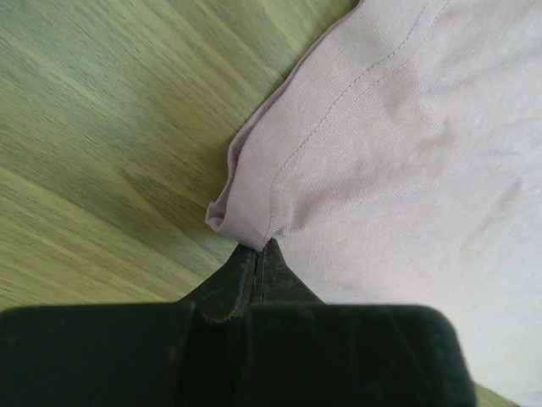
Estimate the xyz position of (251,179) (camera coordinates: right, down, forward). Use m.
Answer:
(-0.009, -0.012, 0.137)

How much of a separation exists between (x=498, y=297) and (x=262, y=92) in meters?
0.206

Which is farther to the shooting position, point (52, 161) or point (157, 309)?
point (52, 161)

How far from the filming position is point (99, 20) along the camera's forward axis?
0.101m

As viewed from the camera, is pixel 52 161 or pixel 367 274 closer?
pixel 52 161

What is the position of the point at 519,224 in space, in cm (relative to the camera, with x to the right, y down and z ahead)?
(13.9, 0.9, 18.5)

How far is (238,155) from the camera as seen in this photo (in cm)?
13.2

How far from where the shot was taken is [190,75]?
11.4cm

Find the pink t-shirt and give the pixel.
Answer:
[406,153]

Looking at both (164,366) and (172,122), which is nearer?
(164,366)

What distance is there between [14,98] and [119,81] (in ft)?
0.110

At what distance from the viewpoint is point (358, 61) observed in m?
0.123

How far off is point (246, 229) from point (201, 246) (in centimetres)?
2.6

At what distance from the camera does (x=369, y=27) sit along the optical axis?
0.116m

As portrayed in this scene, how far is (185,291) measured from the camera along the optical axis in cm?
16.2

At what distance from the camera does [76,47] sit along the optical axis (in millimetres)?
103

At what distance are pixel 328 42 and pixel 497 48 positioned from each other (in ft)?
0.235

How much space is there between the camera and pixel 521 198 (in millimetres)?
175
